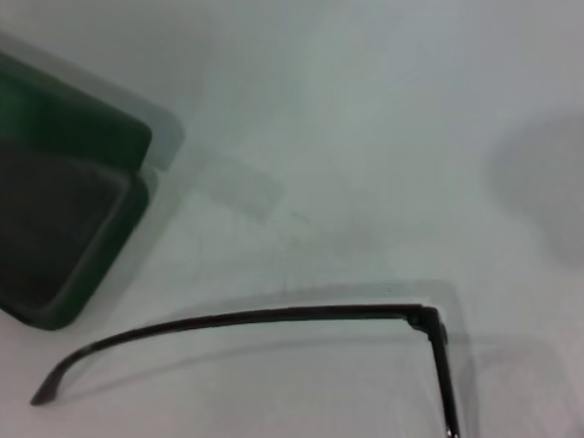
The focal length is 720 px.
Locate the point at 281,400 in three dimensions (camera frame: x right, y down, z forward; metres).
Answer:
(-0.004, 0.063, 0.256)

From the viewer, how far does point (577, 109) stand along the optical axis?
263mm

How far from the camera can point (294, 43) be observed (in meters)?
0.294

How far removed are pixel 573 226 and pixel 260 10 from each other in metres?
0.151

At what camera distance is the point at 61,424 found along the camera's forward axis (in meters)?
0.269

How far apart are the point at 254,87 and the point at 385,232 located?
0.081 metres

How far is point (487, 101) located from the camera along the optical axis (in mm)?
271

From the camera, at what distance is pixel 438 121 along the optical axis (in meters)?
0.274

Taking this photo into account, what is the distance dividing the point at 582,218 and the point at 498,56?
69mm

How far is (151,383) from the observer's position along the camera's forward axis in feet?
0.874

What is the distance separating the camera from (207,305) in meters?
0.271

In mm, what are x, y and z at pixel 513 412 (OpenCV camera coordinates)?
(73, 63, 240)

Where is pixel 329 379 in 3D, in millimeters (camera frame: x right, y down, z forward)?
(13, 56, 254)

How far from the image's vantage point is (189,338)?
268mm

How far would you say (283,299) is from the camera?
0.874 ft

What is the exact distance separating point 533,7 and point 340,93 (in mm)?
80

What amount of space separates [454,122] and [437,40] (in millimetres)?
35
